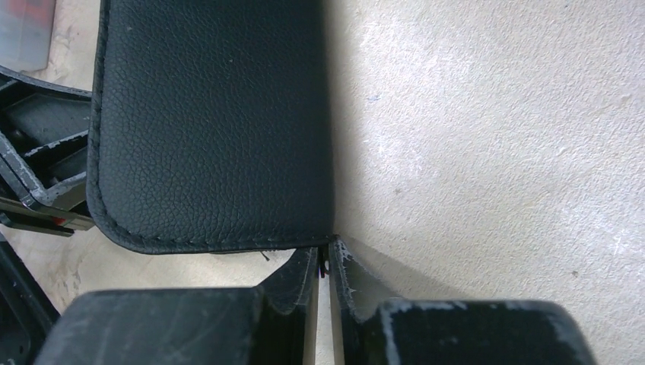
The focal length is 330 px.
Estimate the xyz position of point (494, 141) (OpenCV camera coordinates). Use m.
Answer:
(0.064, -0.017, 0.126)

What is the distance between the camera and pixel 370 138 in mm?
150

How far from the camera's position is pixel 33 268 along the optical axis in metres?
0.283

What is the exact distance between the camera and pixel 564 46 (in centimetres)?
11.8

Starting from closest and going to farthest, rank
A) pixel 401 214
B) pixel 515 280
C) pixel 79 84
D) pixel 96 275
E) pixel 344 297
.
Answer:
pixel 344 297 → pixel 515 280 → pixel 401 214 → pixel 96 275 → pixel 79 84

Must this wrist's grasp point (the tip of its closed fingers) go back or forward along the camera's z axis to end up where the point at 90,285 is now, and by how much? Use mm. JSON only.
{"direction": "forward", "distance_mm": 93}

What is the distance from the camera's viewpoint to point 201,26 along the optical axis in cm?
12.8

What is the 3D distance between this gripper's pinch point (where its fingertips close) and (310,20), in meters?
0.102

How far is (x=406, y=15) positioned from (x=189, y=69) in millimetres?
96

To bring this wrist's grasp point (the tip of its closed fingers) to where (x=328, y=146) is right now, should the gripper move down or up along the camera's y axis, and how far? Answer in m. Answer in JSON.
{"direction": "up", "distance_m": 0.044}

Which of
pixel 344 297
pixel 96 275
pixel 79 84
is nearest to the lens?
pixel 344 297

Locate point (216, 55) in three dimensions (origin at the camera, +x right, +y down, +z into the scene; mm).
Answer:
(-43, -51, 127)

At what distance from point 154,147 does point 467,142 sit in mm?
117

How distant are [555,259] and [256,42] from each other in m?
0.139

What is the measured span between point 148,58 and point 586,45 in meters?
0.157

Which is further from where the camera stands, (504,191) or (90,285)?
(90,285)

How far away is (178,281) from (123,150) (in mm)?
113

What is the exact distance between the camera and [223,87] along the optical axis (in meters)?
0.125

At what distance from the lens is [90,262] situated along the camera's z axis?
0.244 m

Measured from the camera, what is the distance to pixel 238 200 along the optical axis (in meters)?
0.117

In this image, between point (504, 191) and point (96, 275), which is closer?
point (504, 191)

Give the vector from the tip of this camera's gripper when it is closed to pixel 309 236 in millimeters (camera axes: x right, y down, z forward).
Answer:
(-6, -8, -22)

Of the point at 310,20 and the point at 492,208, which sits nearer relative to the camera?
the point at 492,208

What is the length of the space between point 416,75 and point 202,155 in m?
0.094

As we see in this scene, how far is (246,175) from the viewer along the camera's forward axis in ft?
0.396

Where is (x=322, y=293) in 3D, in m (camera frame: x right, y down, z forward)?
(-0.003, 0.049, 0.152)

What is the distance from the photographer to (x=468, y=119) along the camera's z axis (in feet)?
0.431
